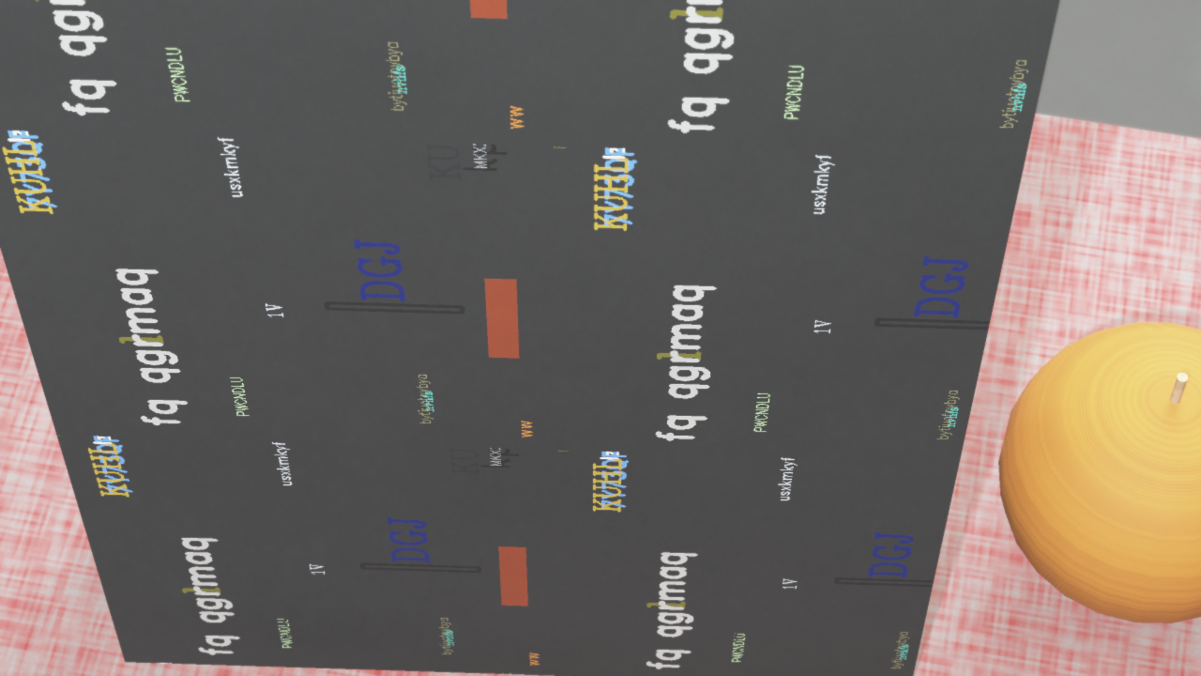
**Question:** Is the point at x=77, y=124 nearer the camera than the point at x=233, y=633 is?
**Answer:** yes

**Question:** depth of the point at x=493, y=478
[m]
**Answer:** 0.64 m

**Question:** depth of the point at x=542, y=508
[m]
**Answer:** 0.65 m

